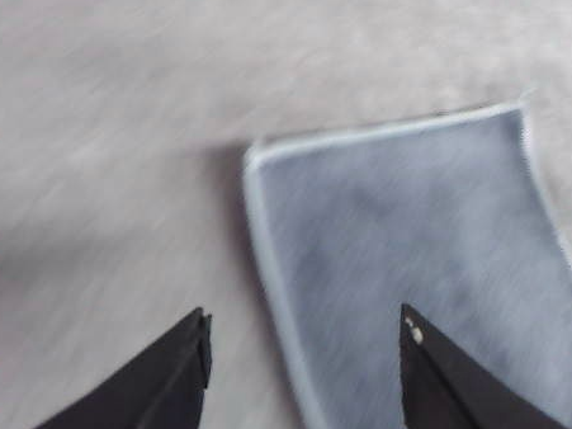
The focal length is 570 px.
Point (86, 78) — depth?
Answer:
261 millimeters
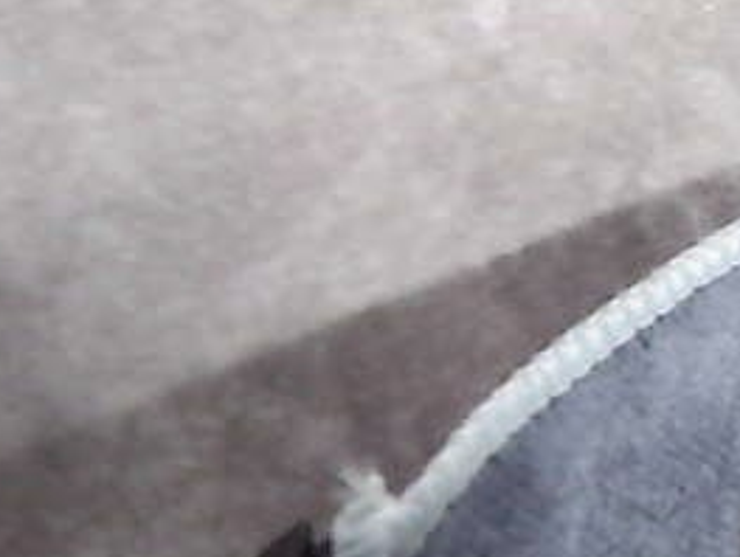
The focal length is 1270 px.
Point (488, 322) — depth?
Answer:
159 millimeters
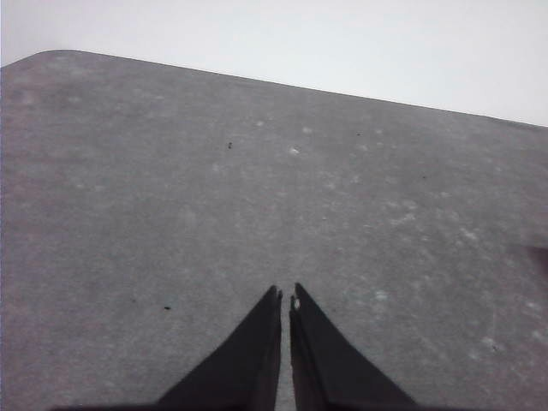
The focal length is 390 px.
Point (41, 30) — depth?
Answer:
660 millimeters
